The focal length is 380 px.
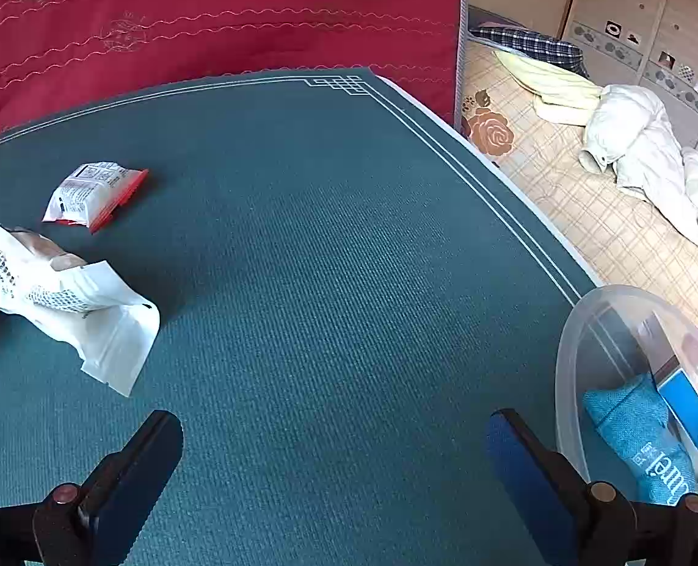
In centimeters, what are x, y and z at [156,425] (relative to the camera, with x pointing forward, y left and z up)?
(8.9, 5.3, -3.9)

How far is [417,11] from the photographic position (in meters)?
0.57

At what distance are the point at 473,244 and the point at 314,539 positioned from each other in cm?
22.6

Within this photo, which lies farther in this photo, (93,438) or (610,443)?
(610,443)

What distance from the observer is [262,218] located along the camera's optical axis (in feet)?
0.84

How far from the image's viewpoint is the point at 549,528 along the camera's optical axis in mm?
64

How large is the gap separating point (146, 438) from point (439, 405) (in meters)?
0.14

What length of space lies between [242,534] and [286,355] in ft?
0.30

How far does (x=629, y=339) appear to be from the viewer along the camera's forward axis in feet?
0.77

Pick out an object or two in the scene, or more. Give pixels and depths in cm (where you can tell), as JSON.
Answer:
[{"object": "white bag", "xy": [70, 296], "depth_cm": 13.3}, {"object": "clear bowl", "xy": [571, 338]}]

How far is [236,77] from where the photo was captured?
0.43 meters

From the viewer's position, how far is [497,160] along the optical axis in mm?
857

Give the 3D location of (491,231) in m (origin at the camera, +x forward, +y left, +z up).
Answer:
(0.290, -0.116, 0.043)

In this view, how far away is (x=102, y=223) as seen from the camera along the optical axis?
0.22m

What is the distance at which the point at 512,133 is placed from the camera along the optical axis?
0.85 meters

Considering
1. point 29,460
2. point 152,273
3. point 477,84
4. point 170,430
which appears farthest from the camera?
point 477,84

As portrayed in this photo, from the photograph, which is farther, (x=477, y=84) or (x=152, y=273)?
(x=477, y=84)

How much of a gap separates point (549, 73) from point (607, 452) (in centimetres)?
105.5
